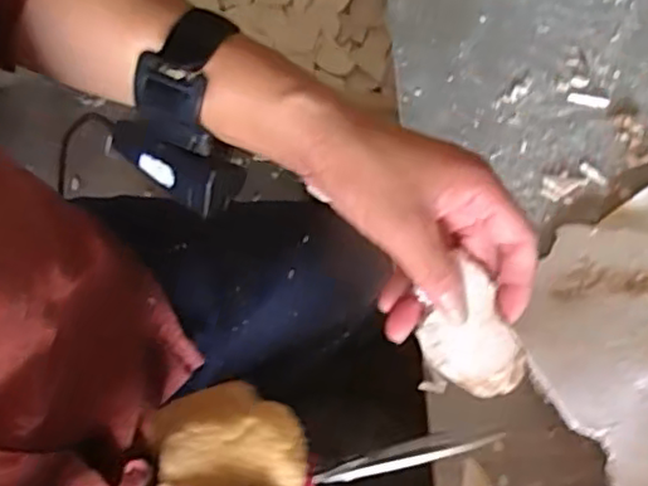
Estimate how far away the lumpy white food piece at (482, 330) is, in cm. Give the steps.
Opposite edges: (485, 271), (427, 367)
Real span ≈ 5.5 cm
Span in pixels = sqrt((485 - 427)^2 + (367 - 271)^2) = 112 px
Focal length ≈ 720 px
Distance = focal length * real span / span in pixels = 720 * 5.5 / 112 = 35.4 cm
